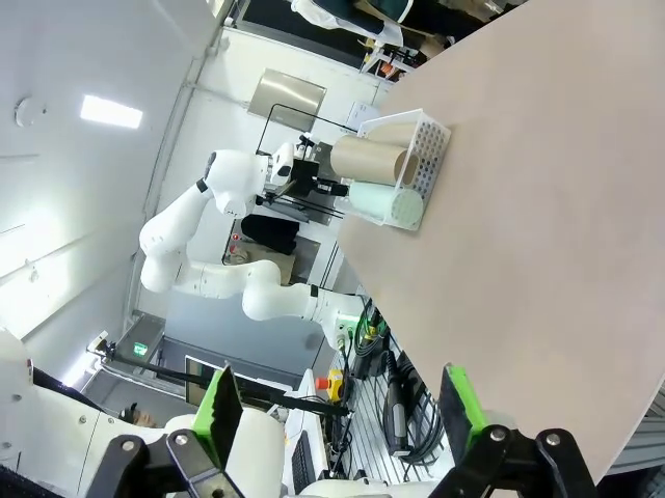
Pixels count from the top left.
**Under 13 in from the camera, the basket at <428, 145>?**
no

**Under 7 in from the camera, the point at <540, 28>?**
no

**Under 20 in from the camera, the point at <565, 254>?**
yes

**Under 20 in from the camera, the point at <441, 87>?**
no

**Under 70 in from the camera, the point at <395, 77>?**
no

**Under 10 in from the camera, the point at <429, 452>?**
no

